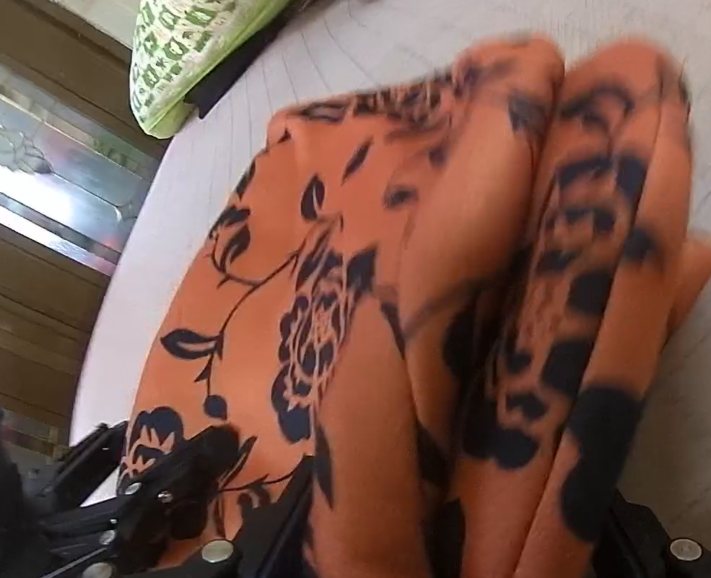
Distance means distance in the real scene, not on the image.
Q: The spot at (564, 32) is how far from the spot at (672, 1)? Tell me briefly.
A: Roughly 0.071 metres in a straight line.
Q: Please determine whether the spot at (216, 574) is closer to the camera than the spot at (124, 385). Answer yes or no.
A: Yes
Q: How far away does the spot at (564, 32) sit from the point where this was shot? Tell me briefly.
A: About 0.215 metres from the camera.
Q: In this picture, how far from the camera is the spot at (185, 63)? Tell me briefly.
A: Estimated at 0.549 metres.
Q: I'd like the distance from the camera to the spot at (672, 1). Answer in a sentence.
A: Its depth is about 0.168 metres.
